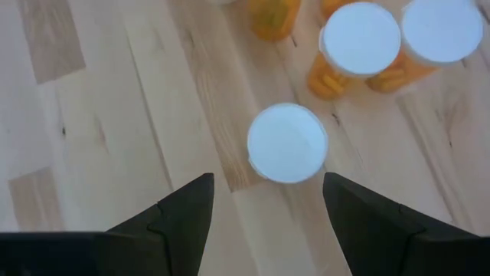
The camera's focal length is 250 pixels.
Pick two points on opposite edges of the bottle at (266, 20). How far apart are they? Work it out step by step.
Actual size ~ 3.7 cm
Opposite edges: (250, 20), (295, 20)
Size in the image = 295 - 250 = 45 px
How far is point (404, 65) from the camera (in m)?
0.159
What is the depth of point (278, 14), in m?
0.186
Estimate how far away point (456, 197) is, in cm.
19.4
